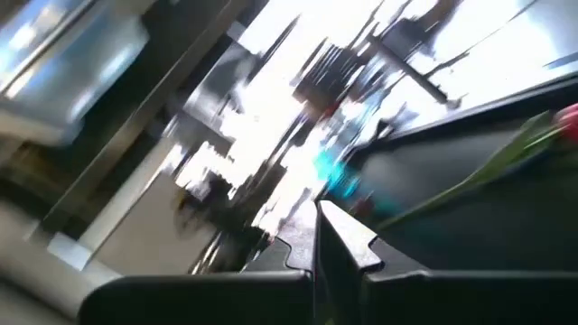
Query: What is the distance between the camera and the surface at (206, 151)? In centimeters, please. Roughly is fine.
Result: about 335 centimeters
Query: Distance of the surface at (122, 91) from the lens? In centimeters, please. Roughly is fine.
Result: about 334 centimeters
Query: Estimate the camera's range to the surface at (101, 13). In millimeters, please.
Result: about 2660 millimeters
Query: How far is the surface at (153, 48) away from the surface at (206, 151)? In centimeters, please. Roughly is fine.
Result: about 140 centimeters
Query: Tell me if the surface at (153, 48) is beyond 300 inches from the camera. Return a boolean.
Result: false
